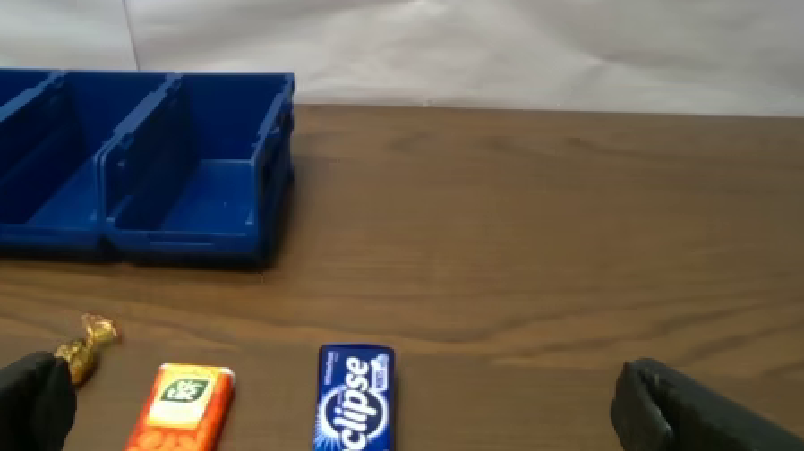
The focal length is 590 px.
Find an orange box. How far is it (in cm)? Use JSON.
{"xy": [169, 450], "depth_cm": 25.8}
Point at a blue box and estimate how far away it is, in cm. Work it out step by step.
Pixel: (353, 448)
Endpoints: (316, 419), (394, 419)
Span in the image = 394 - 316 = 78 px
Real span ≈ 3.5 cm
Distance from the camera = focal length * real span / span in the image = 590 * 3.5 / 78 = 26.5 cm
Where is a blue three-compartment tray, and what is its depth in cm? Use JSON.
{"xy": [11, 158], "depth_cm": 41.7}
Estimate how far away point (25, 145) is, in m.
0.433
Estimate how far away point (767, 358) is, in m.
0.320
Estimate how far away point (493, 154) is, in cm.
52.9
